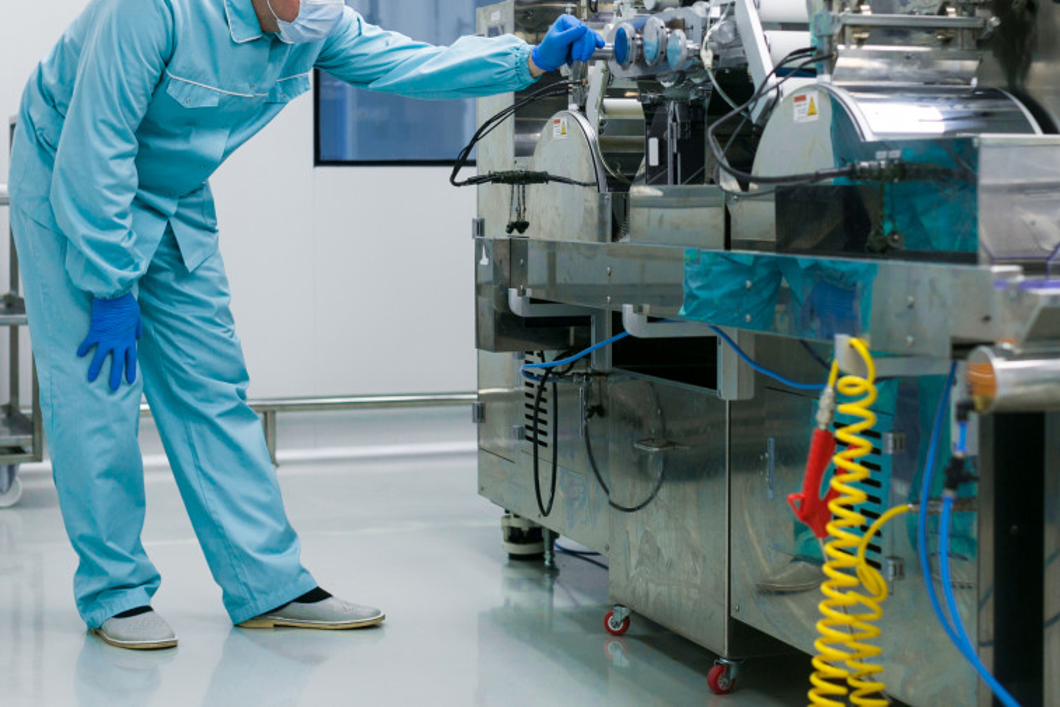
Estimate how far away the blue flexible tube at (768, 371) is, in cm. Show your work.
Edge pixels: (708, 327), (826, 387)
Actual size ≈ 19.2 cm
Size in pixels = √((826 - 708)² + (387 - 327)²) = 132 px
Focal length ≈ 1480 px
Depth = focal length × actual size / size in pixels = 1480 × 19.2 / 132 = 215.3 cm
